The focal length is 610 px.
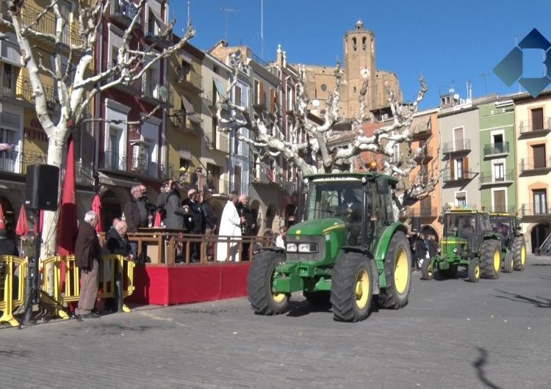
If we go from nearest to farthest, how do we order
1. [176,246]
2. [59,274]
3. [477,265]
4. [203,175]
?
[59,274] < [176,246] < [477,265] < [203,175]

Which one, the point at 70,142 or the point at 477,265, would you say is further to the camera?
the point at 477,265

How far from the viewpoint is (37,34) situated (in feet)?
38.4

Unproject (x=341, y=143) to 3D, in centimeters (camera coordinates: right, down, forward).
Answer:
(546, -419, 4978)

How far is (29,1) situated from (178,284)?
50.6ft

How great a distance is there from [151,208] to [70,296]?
3.89m

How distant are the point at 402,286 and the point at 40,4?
59.0 ft

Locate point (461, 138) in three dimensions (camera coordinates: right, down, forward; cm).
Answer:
(1537, -466, 5025)

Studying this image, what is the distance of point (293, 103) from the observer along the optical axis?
48000mm

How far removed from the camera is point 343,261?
9695mm

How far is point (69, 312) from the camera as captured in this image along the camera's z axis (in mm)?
9852

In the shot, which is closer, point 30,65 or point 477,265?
point 30,65

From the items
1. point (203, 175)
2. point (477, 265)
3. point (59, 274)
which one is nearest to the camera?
point (59, 274)

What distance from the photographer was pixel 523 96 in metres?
46.7

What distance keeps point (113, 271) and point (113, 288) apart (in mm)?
276

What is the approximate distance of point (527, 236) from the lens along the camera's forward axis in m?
47.0

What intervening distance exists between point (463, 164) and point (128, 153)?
32.0 metres

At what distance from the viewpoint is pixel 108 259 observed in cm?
1038

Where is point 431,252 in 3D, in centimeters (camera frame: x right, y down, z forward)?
(667, 246, 2591)

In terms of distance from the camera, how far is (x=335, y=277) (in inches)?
374

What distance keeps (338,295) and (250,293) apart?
157cm

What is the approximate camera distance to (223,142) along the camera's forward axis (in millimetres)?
37031
